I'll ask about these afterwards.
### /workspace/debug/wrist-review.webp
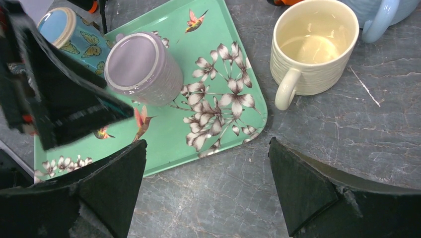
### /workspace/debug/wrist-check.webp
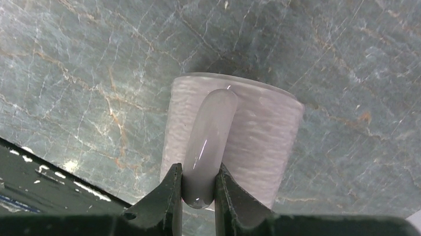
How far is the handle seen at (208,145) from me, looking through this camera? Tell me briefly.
12.4 centimetres.

